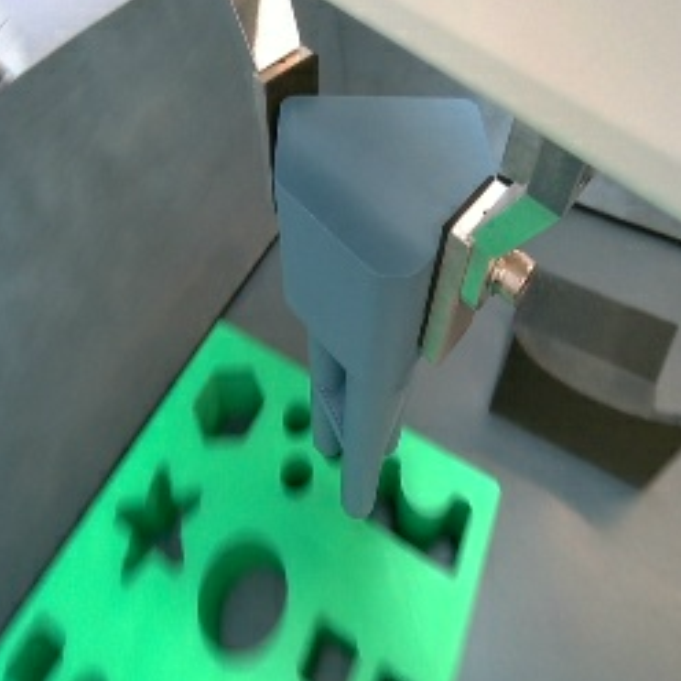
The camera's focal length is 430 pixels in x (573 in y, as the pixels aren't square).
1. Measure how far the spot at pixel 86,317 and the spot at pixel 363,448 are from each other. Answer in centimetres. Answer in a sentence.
They're about 26.4cm apart.
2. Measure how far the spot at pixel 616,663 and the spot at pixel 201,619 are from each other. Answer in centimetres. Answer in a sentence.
They're about 26.2cm apart.
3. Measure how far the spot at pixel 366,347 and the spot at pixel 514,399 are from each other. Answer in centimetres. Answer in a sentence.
They're about 24.4cm apart.
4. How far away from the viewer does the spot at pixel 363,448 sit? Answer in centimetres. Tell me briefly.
Maybe 18.3cm.
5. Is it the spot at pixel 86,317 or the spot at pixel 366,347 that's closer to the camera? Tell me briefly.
The spot at pixel 366,347, it seems.
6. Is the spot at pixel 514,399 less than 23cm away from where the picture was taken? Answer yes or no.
no
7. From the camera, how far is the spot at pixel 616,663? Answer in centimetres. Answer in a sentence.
The camera is 27.5cm from the spot at pixel 616,663.
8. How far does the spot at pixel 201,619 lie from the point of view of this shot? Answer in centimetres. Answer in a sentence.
I'd say 25.5cm.
